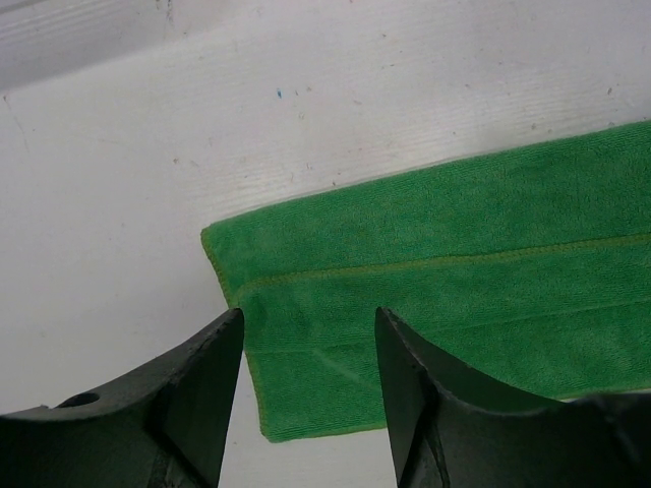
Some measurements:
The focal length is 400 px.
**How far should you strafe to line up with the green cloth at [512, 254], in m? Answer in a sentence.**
With respect to the gripper tips, the lateral displacement of the green cloth is 0.112 m right.

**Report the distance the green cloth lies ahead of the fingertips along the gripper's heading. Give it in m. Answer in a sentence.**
Along where the gripper points, the separation between its tips and the green cloth is 0.067 m.

